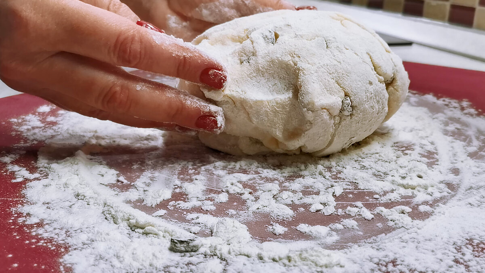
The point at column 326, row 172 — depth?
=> Somewhere near 28.6 cm.
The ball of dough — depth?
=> Somewhere near 28.0 cm.
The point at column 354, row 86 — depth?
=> Somewhere near 28.6 cm.
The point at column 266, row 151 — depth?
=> Somewhere near 30.1 cm.
